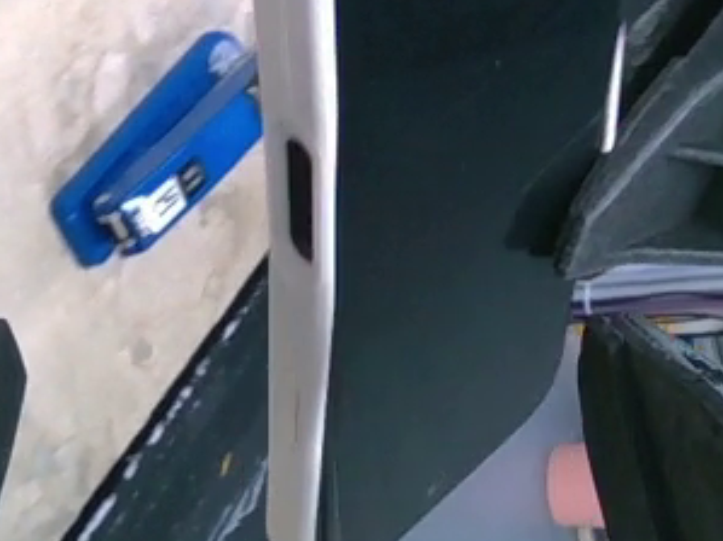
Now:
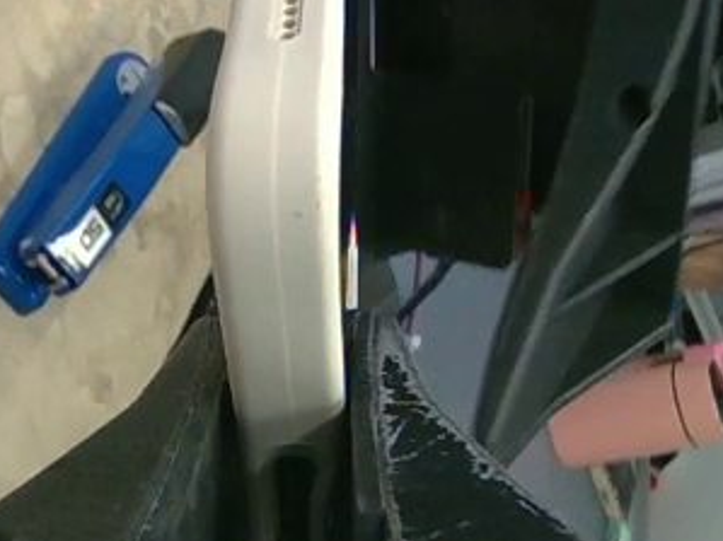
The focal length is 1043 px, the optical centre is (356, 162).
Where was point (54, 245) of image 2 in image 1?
[128, 205]
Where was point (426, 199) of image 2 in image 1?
moved
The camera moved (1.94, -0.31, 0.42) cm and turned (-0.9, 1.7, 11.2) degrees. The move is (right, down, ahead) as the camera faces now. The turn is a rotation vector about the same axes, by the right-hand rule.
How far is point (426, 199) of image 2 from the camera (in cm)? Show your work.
In image 1: it moved, so can't triangulate
Depth by eye ≈ 27.0 cm
